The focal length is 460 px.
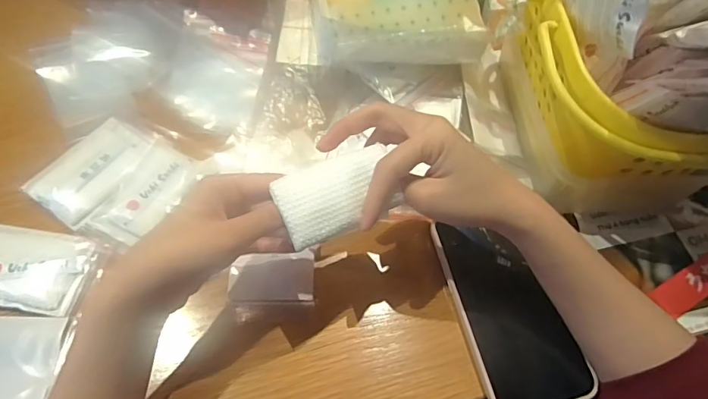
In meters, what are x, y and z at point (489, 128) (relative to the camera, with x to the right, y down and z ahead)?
(0.131, -0.069, 0.442)

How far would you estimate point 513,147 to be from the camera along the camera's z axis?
43.8 cm

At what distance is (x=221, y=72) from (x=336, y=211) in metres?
0.263

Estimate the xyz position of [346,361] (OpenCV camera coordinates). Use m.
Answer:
(-0.005, 0.123, 0.346)

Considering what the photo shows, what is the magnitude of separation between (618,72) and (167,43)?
43.1 centimetres

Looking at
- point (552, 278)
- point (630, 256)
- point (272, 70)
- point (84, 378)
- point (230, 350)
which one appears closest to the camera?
point (84, 378)

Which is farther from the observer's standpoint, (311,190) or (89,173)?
(89,173)

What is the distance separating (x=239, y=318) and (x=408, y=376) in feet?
0.448

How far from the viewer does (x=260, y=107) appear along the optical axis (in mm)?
434

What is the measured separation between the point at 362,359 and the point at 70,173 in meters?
0.300

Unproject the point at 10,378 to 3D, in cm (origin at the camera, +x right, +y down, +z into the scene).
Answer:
(-25.0, 13.0, 33.2)

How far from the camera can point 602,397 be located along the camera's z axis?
32.8 centimetres

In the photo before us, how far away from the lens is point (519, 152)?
0.435m

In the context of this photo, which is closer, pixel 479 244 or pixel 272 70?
pixel 479 244

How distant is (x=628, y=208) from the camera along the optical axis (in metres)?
0.405

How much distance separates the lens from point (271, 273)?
367 mm

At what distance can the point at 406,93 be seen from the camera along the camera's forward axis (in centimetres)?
42.4

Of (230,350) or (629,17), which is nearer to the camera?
(629,17)

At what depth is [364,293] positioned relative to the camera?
0.374 metres

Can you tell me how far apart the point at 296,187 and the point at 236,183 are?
41 mm

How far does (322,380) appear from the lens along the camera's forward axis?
340 millimetres

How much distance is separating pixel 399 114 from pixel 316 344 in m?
0.185

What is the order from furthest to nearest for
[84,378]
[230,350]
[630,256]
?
[630,256]
[230,350]
[84,378]
